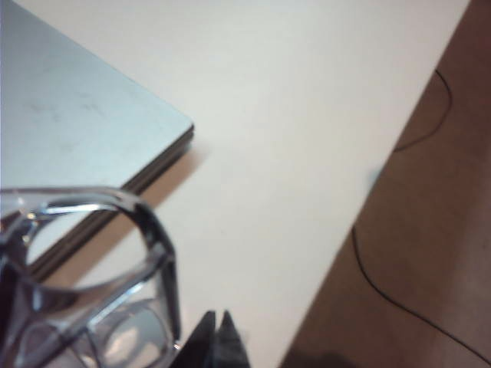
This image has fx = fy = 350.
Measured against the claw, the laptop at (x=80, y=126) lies left.
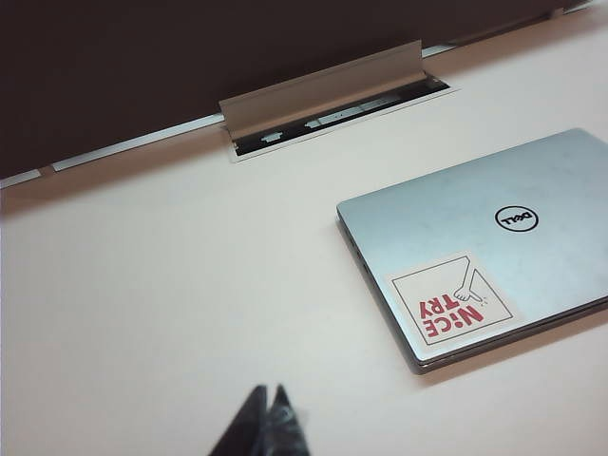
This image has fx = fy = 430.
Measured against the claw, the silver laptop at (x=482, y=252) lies right.
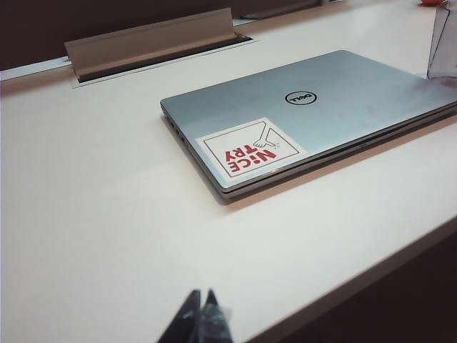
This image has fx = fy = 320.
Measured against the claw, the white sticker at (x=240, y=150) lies right.
